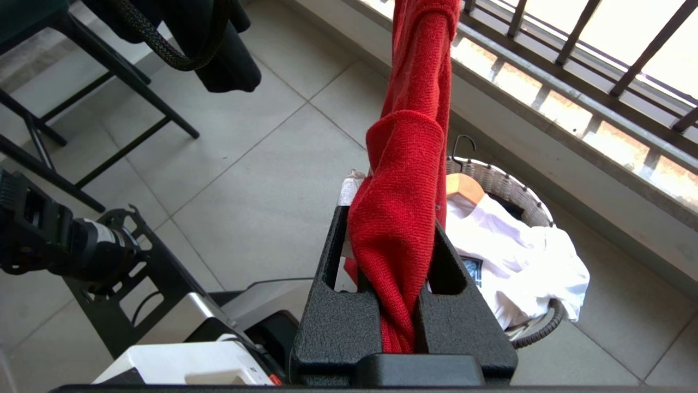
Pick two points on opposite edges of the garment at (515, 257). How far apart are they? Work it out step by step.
Physical size ≈ 15.7 cm
Edges: (481, 278), (561, 230)
Size in pixels = sqrt((561 - 481)^2 + (278 - 230)^2) = 93 px
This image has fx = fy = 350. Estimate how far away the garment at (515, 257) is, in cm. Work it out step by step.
Depth = focal length * physical size / size in pixels = 350 * 15.7 / 93 = 59.1 cm
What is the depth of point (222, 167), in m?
1.170
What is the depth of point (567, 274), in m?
0.564
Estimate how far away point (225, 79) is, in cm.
62.3
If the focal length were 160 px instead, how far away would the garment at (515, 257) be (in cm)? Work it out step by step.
Depth = focal length * physical size / size in pixels = 160 * 15.7 / 93 = 27.0 cm
